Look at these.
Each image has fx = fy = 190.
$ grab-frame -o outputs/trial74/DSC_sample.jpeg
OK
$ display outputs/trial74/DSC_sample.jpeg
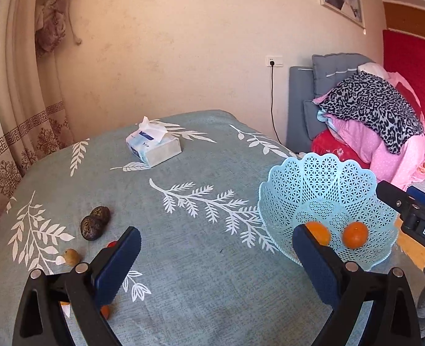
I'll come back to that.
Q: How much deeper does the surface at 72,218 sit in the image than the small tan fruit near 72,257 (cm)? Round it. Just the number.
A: 8
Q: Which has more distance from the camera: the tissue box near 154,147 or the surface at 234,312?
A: tissue box near 154,147
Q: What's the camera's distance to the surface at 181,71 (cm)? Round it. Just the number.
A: 109
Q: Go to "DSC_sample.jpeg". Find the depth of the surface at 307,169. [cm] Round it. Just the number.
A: 30
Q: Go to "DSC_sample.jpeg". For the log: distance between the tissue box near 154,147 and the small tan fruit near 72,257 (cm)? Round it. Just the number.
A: 28
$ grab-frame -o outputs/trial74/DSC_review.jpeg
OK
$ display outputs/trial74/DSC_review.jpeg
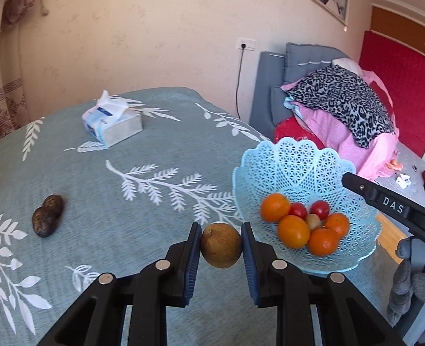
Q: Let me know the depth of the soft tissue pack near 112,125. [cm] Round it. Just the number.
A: 32
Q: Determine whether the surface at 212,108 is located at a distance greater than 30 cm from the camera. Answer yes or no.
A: yes
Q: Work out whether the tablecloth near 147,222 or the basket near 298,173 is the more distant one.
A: basket
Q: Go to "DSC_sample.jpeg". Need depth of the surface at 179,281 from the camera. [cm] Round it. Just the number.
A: 20
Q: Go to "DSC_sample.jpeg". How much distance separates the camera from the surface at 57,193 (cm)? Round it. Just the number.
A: 35
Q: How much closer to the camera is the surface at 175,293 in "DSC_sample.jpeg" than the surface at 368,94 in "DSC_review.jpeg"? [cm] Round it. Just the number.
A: 84
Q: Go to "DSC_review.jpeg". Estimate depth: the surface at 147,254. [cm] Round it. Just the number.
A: 20
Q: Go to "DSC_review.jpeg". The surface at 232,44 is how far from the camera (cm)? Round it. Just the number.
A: 118
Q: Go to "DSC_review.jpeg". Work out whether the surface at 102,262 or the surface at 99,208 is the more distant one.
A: surface at 99,208
